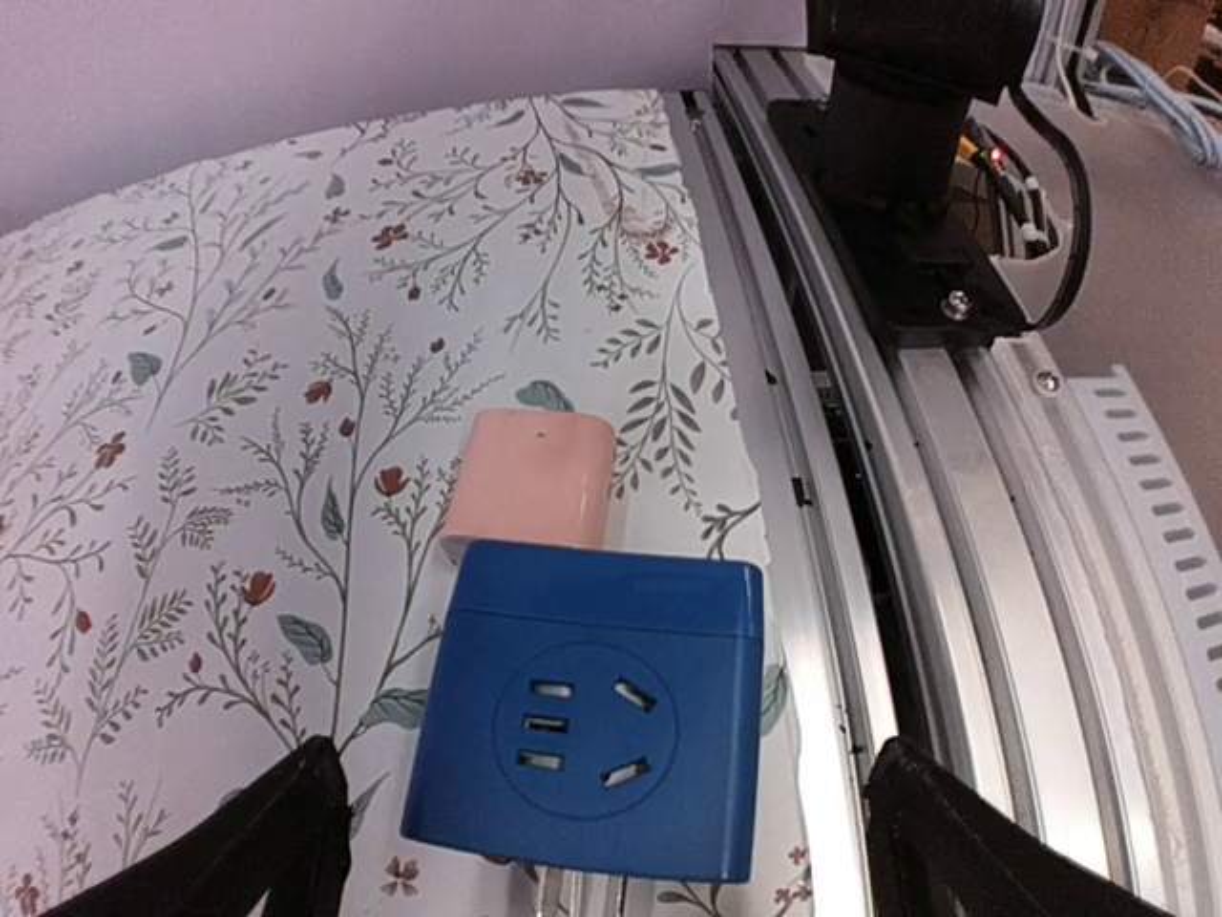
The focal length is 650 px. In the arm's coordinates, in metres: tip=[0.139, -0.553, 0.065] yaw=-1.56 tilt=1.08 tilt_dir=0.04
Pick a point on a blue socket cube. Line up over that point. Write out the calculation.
Blue socket cube: at (583, 717)
Spot straight below the gripper: (608, 787)
Error right in the image ~ -0.005 m
Error up in the image ~ 0.012 m
Image right, in the arm's axes = (cos(yaw), sin(yaw)) = (cos(-1.56), sin(-1.56)) = (0.011, -1.000)
Image up, in the arm's axes = (-sin(yaw), cos(yaw)) = (1.000, 0.011)
Move = error right * image right + error up * image up = -0.005 * (0.011, -1.000) + 0.012 * (1.000, 0.011) = (0.012, 0.005) m
Goal = tip + move = (0.139, -0.553) + (0.012, 0.005) = (0.151, -0.548) m
Length of the move = sqrt(0.012**2 + 0.005**2) = 0.013 m
Lined up to begin with (within 0.02 m)? 0.013 < 0.02, so yes
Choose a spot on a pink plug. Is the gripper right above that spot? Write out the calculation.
Pink plug: at (537, 480)
Spot straight below the gripper: (608, 787)
Error right in the image ~ -0.021 m
Error up in the image ~ 0.081 m
Image right, in the arm's axes = (cos(yaw), sin(yaw)) = (cos(-1.56), sin(-1.56)) = (0.011, -1.000)
Image up, in the arm's axes = (-sin(yaw), cos(yaw)) = (1.000, 0.011)
Move = error right * image right + error up * image up = -0.021 * (0.011, -1.000) + 0.081 * (1.000, 0.011) = (0.081, 0.022) m
Goal = tip + move = (0.139, -0.553) + (0.081, 0.022) = (0.220, -0.531) m
Length of the move = sqrt(0.081**2 + 0.022**2) = 0.084 m
Lined up (within 0.02 m)? 0.084 >= 0.02, so no
